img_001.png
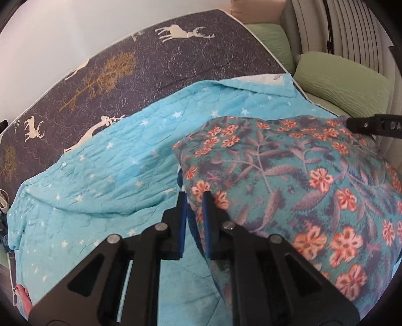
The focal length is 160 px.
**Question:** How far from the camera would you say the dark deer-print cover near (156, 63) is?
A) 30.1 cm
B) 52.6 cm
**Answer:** B

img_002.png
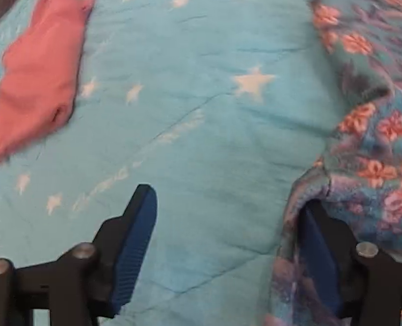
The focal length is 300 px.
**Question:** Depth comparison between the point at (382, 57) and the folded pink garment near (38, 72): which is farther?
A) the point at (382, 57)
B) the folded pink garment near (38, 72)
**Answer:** B

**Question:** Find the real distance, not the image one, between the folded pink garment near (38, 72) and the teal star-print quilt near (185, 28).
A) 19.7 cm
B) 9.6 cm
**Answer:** A

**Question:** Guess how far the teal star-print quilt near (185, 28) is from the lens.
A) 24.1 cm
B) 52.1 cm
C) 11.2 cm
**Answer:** A

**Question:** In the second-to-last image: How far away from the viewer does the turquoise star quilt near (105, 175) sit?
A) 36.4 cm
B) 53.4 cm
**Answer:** A

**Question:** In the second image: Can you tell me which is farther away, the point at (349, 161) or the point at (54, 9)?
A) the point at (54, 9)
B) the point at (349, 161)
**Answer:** A

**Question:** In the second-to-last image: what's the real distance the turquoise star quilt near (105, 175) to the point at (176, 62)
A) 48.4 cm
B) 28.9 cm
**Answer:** A

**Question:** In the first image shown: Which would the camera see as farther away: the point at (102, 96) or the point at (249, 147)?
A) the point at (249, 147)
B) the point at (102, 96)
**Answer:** B

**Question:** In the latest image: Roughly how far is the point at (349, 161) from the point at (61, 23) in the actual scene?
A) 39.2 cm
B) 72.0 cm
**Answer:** A

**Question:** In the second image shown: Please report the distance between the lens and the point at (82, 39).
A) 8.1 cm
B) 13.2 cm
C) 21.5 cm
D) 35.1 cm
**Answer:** D

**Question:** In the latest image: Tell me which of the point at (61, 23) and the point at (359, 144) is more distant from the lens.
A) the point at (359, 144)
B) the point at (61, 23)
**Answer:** B

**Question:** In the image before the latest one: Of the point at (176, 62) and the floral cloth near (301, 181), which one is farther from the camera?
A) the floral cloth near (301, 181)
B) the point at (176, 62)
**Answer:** B

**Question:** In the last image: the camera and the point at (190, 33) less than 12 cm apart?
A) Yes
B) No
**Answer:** B

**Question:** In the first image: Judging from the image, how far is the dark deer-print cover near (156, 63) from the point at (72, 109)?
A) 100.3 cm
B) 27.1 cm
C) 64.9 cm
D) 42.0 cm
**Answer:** D

